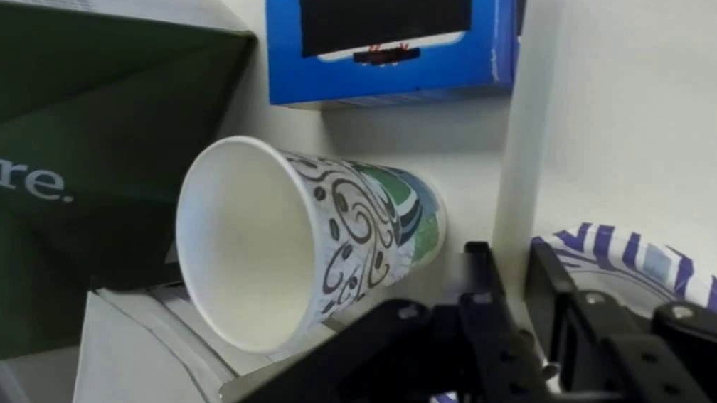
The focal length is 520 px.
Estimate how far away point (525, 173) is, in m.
0.161
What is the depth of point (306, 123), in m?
0.336
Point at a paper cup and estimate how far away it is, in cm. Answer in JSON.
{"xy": [308, 228], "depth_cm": 18.9}
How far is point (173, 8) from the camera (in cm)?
33.3
